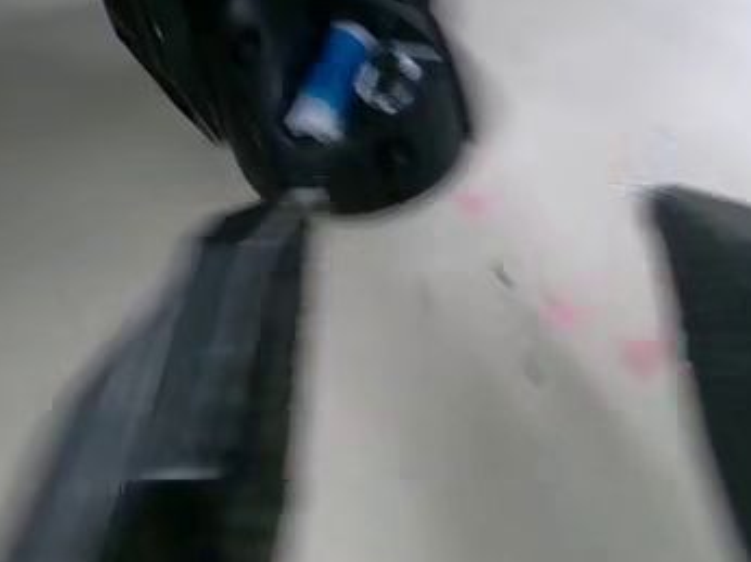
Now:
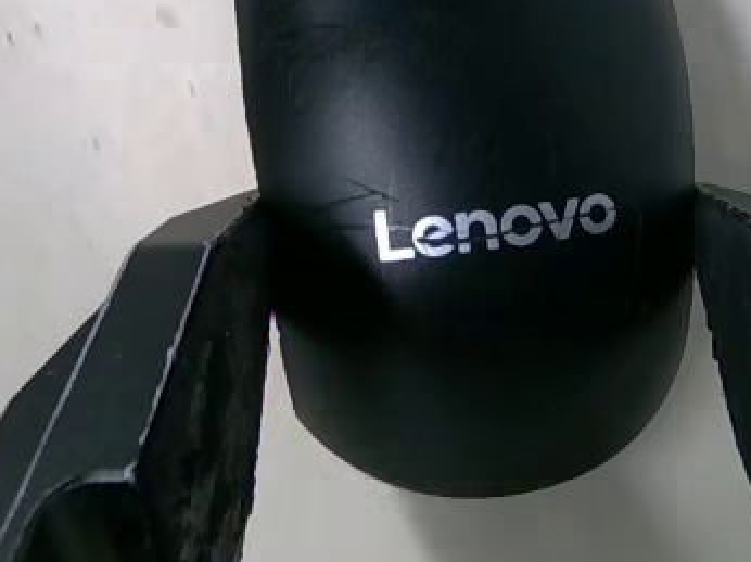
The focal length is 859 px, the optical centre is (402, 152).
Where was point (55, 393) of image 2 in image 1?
on the gripper
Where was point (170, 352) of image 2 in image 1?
on the gripper
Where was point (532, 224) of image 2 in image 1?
out of view
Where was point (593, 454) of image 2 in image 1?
on the gripper
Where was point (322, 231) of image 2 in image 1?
moved
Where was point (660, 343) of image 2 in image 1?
on the gripper
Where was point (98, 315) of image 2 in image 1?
on the gripper
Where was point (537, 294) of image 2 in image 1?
out of view
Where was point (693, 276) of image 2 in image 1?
on the gripper
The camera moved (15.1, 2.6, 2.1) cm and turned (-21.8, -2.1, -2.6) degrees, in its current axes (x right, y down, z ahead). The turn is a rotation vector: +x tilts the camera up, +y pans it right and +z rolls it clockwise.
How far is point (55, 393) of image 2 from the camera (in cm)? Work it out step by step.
Match in image 1: it moves with the camera, so can't triangulate
Depth ≈ 6.1 cm
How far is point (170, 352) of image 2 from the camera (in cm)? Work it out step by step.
Match in image 1: it moves with the camera, so can't triangulate
Depth ≈ 6.2 cm
